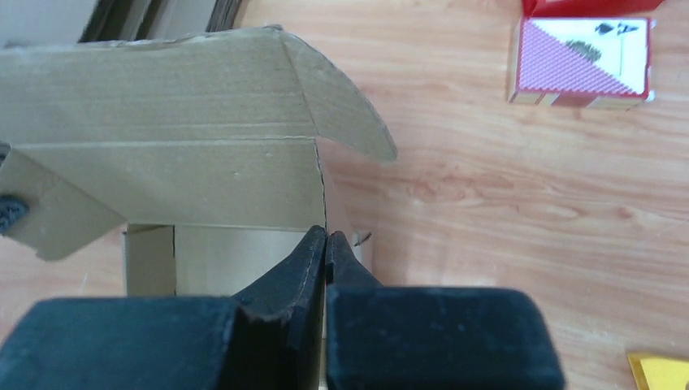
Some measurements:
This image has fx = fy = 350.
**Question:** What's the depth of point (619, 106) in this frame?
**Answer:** The depth is 26.3 cm.

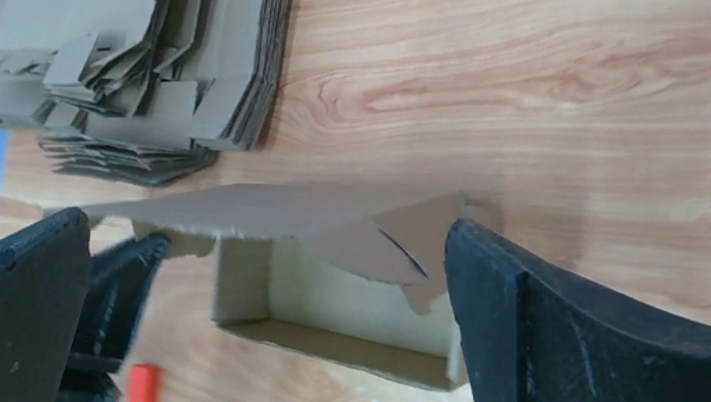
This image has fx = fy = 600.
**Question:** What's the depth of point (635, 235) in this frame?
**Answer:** The depth is 32.2 cm.

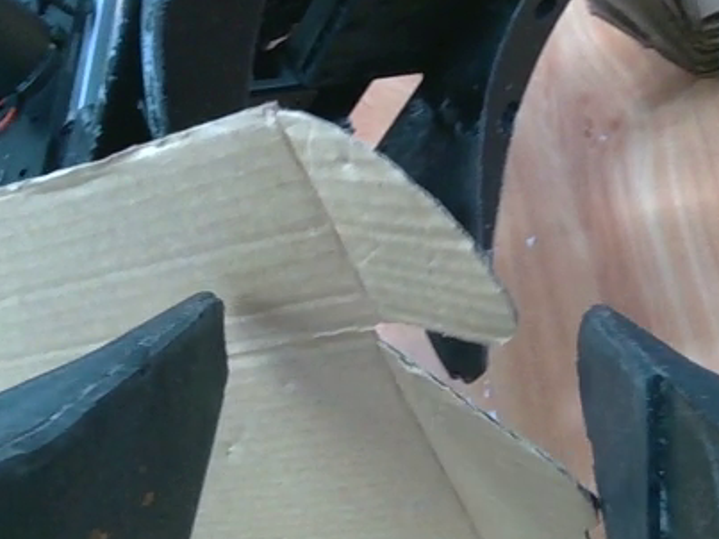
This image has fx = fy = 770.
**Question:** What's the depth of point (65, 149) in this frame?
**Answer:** The depth is 45.8 cm.

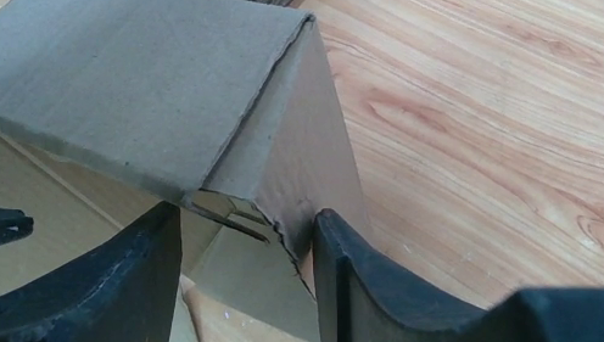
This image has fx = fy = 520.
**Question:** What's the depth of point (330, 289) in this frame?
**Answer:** The depth is 10.4 cm.

